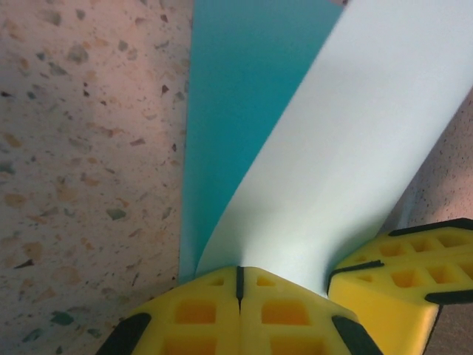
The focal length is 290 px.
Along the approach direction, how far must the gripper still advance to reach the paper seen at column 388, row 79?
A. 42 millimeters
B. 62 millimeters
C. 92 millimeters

B

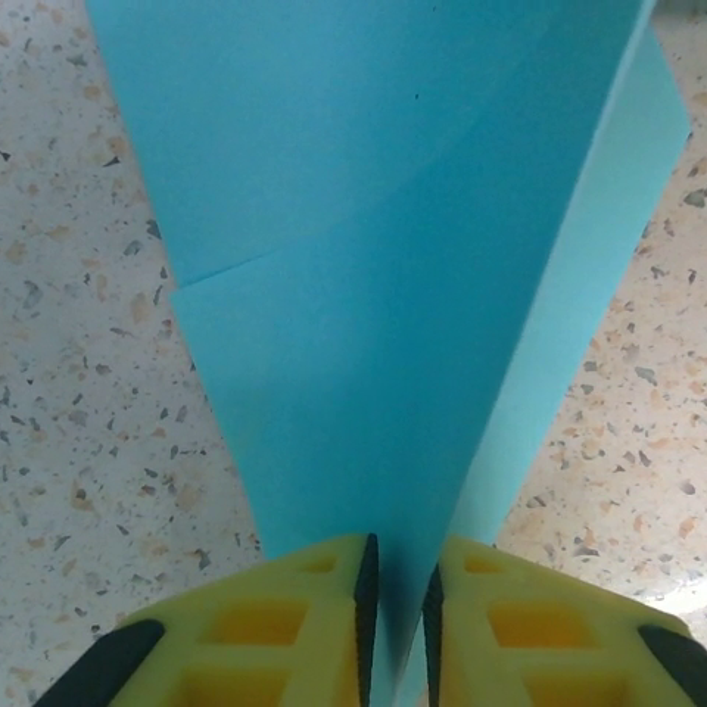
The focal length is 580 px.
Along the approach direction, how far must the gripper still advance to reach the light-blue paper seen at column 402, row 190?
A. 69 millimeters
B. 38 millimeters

B

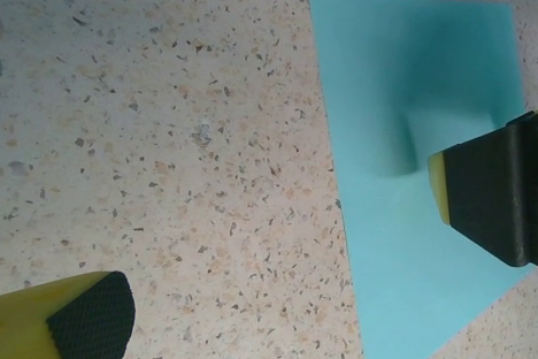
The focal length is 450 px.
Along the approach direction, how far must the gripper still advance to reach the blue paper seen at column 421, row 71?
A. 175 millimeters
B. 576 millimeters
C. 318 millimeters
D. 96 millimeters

A

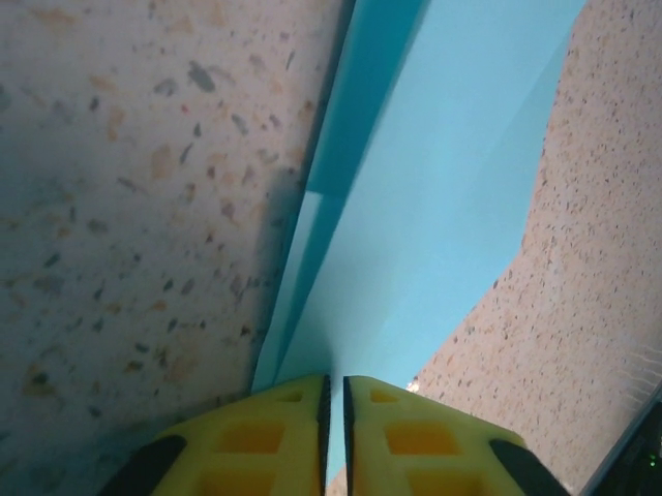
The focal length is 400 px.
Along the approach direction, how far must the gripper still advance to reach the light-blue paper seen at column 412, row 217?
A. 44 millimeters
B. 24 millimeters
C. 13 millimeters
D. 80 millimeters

B

